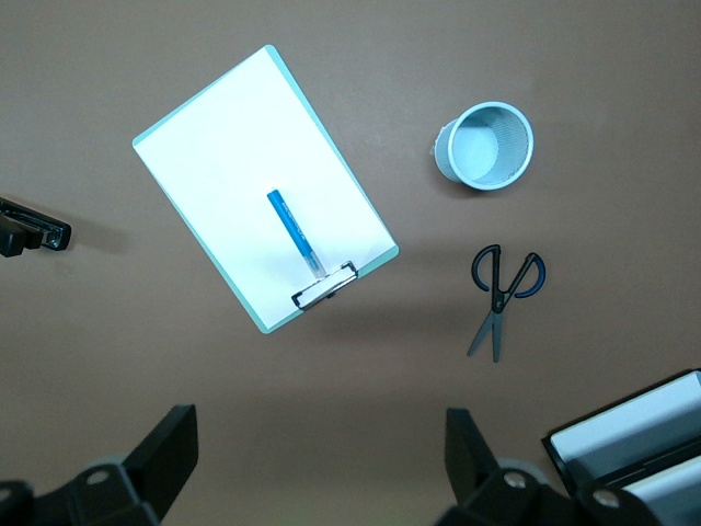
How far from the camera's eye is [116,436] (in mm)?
628

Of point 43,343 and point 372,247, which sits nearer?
point 372,247

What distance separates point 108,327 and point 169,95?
32.9 centimetres

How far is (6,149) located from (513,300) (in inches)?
27.67

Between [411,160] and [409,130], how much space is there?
3.7 centimetres

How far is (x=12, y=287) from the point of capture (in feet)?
1.93

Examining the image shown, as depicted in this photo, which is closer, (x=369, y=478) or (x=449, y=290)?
(x=449, y=290)

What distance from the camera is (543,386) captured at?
59.6 centimetres

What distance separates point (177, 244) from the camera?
571 mm

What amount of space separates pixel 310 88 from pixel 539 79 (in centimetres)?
28.4

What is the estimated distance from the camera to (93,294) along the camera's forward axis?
58.7 centimetres

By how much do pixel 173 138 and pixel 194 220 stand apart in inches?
4.24

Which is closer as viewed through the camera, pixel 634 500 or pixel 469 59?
pixel 634 500

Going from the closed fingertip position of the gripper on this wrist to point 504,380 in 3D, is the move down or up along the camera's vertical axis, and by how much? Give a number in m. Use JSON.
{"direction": "down", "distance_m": 0.104}

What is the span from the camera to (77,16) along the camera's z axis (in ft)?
1.71

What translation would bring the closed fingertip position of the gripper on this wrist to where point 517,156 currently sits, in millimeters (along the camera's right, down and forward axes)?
(193, -180, 304)

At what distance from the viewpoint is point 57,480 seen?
2.114 ft

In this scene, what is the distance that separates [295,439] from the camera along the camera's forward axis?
62.2 cm

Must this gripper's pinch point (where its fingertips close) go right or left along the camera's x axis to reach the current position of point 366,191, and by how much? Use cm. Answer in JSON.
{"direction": "right", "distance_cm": 2.8}

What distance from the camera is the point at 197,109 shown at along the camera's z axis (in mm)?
536

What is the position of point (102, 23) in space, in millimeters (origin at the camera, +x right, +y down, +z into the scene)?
(-311, -300, 521)

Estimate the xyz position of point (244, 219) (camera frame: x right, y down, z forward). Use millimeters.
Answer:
(-144, -60, 561)

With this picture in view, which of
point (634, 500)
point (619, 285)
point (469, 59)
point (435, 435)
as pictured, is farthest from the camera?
point (435, 435)

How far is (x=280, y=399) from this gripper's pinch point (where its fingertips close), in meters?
0.47

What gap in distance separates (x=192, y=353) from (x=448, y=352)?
0.36m

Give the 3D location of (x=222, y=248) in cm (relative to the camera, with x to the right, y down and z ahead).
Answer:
(-17.5, -2.3, 56.9)

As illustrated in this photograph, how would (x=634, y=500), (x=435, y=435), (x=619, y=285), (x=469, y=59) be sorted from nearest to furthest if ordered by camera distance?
(x=634, y=500), (x=469, y=59), (x=619, y=285), (x=435, y=435)
